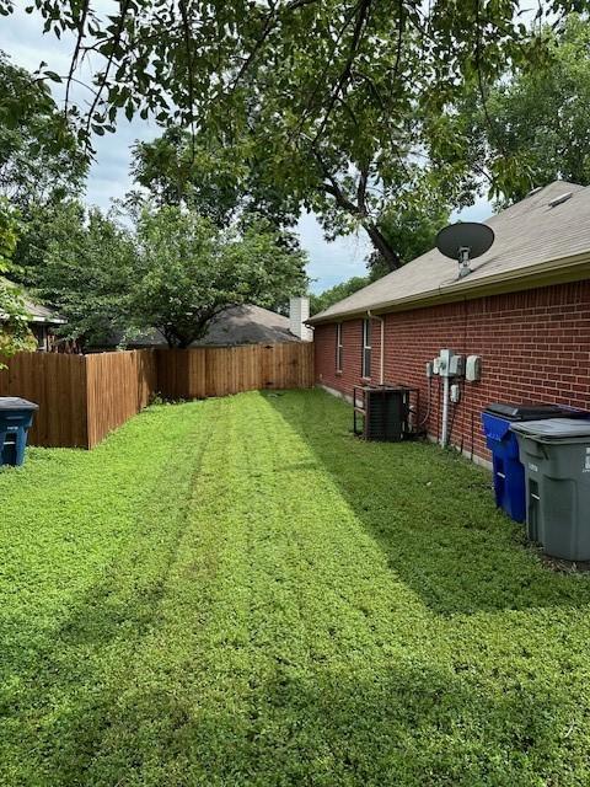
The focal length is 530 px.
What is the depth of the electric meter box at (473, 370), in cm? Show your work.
Endpoints: (473, 354), (472, 382)
True size ≈ 37.9 cm
Apparent size = √((473 - 472)² + (382 - 354)²) = 28 px
Depth = focal length × true size / apparent size = 530 × 37.9 / 28 = 717.4 cm
